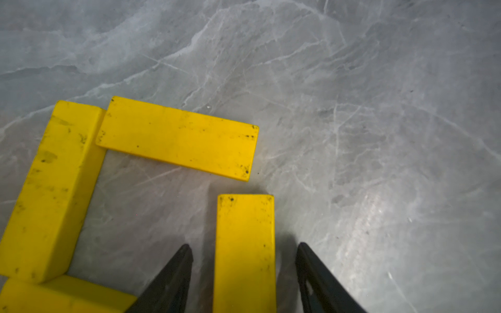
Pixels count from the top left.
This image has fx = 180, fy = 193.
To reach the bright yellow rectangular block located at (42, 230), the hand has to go left.
